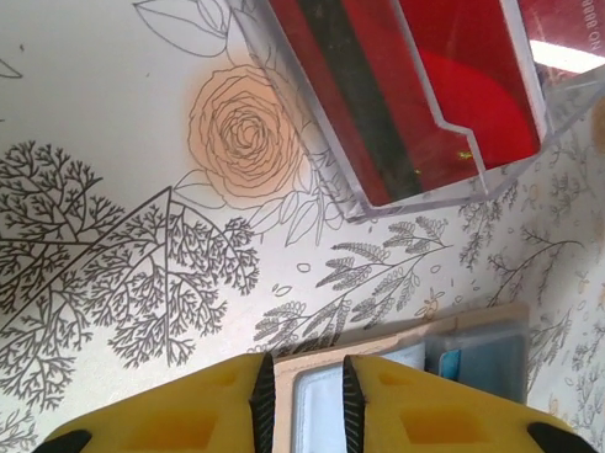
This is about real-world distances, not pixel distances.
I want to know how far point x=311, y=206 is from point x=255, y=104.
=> ~0.038 m.
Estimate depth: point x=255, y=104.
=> ~0.139 m.
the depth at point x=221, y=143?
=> ~0.133 m.
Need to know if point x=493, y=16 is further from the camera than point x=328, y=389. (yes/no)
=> No.
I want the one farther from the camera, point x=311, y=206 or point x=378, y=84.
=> Point x=311, y=206.
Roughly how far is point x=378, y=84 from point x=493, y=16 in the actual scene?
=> ~0.034 m.
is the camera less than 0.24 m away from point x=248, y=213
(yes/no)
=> Yes.
